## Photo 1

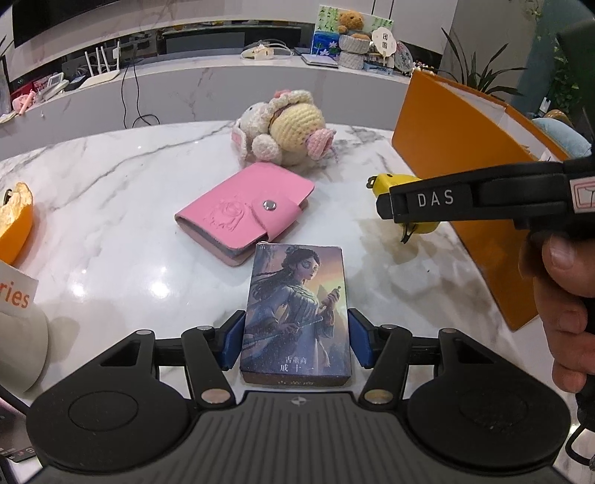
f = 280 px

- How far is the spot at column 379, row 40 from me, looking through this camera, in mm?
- 1030 mm
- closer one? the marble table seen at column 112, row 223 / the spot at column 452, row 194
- the spot at column 452, row 194
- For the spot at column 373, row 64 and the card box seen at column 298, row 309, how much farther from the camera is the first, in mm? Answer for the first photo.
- 946 mm
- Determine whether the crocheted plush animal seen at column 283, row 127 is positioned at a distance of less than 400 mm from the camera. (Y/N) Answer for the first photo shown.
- Y
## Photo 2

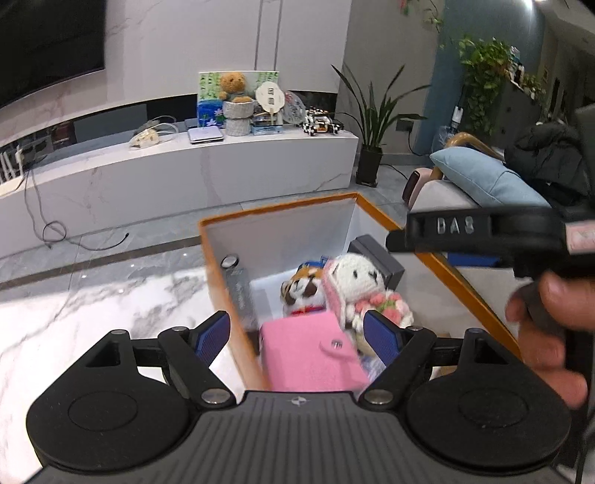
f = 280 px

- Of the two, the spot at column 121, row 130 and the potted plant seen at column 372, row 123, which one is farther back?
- the potted plant seen at column 372, row 123
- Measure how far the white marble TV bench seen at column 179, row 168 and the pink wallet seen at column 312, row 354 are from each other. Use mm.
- 1064 mm
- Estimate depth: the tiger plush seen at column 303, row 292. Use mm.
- 300 mm
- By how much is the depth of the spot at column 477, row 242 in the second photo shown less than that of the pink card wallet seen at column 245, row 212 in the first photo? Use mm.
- 102 mm
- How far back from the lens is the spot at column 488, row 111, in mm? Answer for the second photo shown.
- 1580 mm
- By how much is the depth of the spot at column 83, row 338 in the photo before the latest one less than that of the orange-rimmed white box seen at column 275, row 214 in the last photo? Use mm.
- 177 mm
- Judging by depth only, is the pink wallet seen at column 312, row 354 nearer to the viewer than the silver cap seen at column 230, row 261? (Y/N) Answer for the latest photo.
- Y
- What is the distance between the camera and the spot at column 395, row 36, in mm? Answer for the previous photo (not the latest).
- 1079 mm
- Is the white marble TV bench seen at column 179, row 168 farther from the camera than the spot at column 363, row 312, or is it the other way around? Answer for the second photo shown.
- the white marble TV bench seen at column 179, row 168
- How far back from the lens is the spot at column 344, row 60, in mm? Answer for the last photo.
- 1258 mm
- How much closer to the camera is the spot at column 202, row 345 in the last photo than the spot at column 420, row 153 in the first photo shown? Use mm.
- 198 mm
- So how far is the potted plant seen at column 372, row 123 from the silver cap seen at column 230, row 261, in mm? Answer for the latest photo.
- 1367 mm
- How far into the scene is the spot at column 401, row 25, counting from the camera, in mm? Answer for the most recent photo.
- 1200 mm
